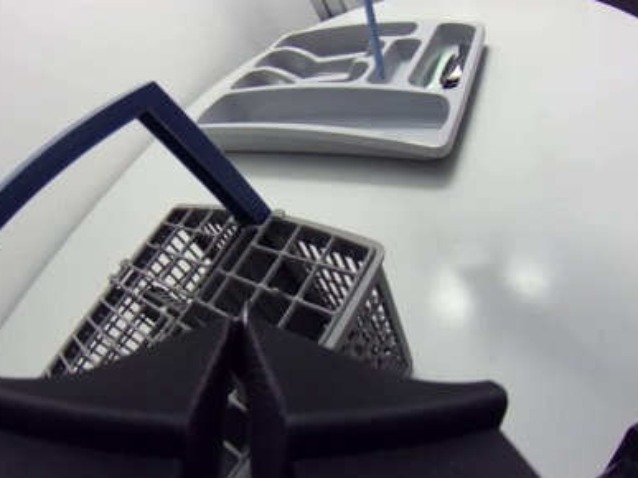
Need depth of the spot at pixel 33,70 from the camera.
459 mm
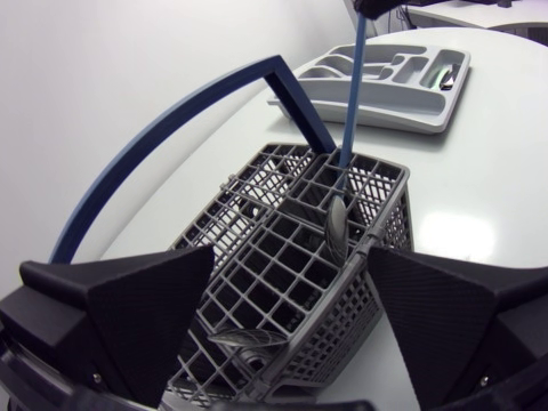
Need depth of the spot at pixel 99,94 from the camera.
477 mm
